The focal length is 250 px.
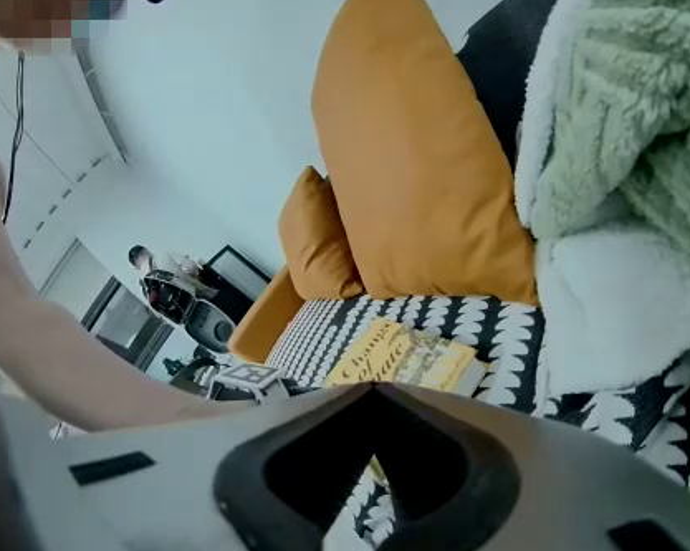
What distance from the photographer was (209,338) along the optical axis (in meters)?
1.506

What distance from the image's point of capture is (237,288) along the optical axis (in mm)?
1944

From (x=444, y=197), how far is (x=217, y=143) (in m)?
1.095

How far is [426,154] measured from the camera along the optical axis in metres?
0.242

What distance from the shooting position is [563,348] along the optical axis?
0.150 metres

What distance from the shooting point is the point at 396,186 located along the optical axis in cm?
29.3

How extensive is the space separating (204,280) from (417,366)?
172.5 centimetres

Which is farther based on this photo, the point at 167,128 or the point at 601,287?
the point at 167,128

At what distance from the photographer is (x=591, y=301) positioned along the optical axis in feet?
0.435

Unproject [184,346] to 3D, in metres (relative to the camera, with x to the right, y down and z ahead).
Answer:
(-1.576, 0.708, 2.280)

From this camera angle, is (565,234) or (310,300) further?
(310,300)

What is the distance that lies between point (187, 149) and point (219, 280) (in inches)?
37.83

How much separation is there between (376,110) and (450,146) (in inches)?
4.68

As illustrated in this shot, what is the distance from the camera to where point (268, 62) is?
0.522 meters

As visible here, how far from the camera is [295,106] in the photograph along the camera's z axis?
0.607 metres

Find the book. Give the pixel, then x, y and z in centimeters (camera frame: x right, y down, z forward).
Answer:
(404, 359), at (7.1, 10.5, 29.7)

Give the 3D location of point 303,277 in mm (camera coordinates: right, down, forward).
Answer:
(-121, 6, 737)

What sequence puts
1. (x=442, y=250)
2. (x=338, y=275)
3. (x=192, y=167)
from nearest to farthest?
1. (x=442, y=250)
2. (x=338, y=275)
3. (x=192, y=167)
